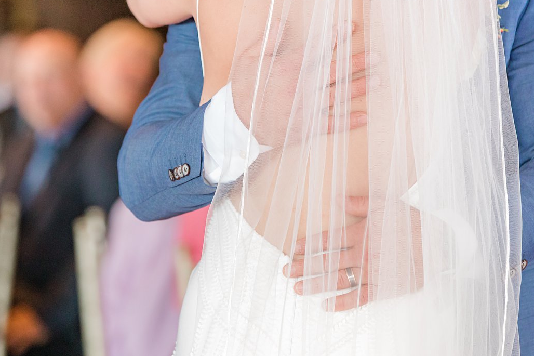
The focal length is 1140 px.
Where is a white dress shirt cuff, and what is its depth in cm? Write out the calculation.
Pixel: (226, 141)
Edges: (222, 87), (229, 181)
Size in the image = sqrt((229 - 222)^2 + (181 - 87)^2) = 94 px
True size ≈ 10.5 cm
Distance = focal length * true size / size in the image = 1140 * 10.5 / 94 = 127.3 cm
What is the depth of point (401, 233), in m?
1.206
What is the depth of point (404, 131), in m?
1.216
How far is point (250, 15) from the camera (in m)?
1.248
